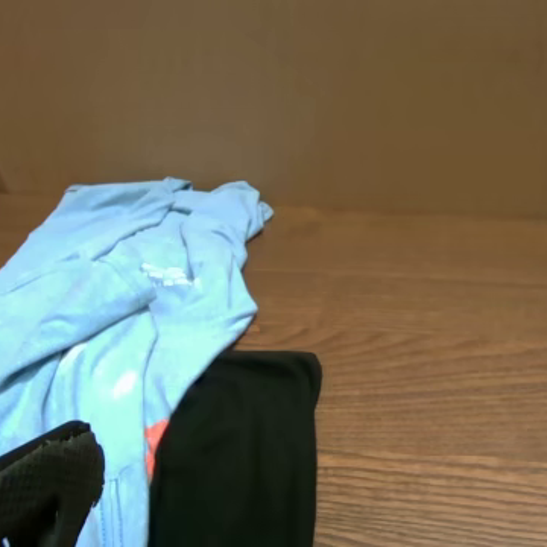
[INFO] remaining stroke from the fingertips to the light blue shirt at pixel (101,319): 8.3 in
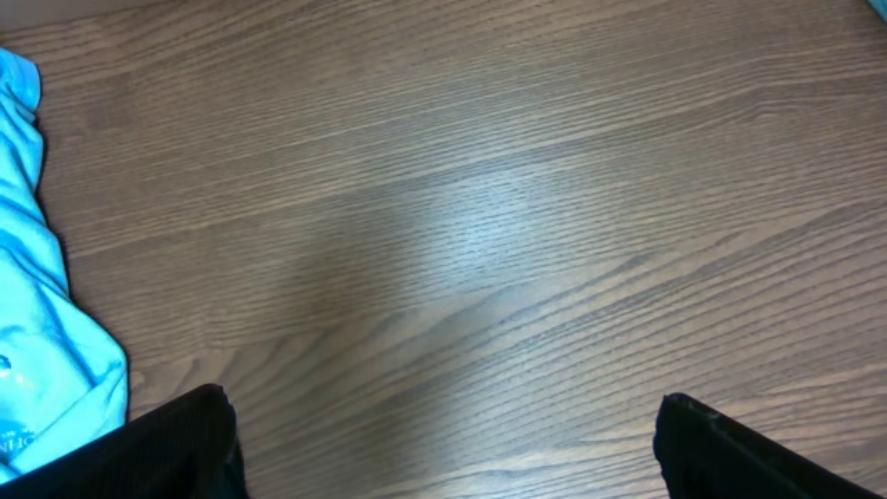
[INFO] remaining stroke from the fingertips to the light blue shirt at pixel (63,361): 6.2 in
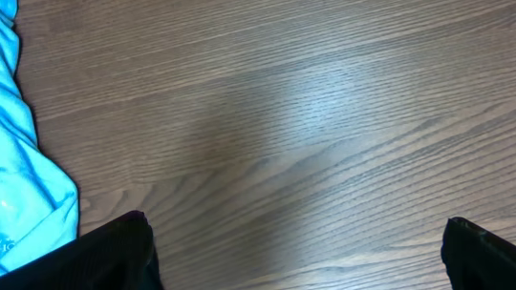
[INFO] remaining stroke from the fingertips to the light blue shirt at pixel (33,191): 6.3 in
